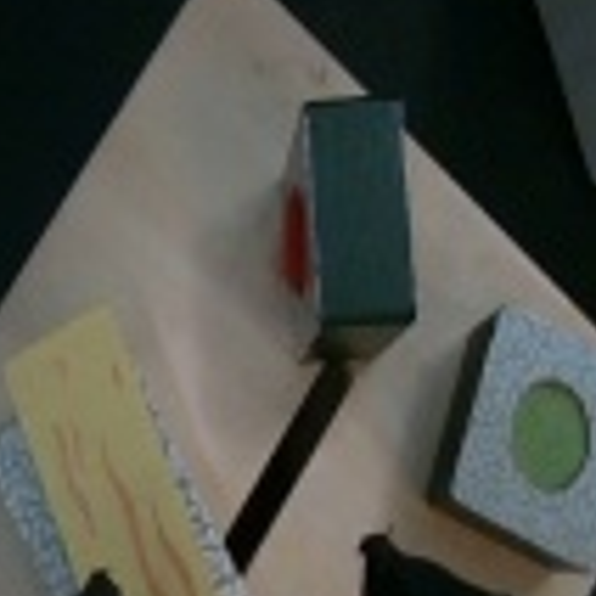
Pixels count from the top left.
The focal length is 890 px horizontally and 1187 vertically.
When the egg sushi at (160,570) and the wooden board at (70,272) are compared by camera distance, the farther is the wooden board.
